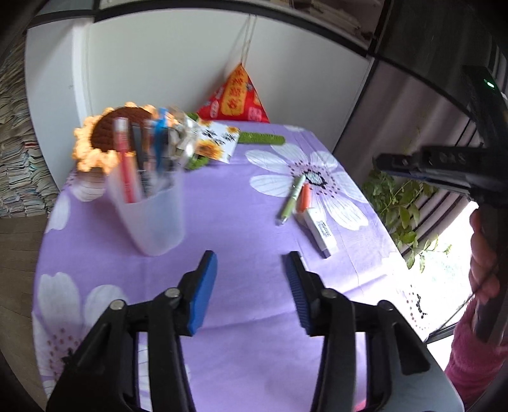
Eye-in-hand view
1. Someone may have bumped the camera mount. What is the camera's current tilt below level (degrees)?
47
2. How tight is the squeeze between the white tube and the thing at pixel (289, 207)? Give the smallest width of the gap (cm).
2
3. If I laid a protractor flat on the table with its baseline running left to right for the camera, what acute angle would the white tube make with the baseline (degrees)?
68
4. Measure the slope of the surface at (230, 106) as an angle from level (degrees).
61
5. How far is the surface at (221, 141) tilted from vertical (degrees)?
82
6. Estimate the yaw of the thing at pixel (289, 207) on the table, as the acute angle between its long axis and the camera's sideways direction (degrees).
66
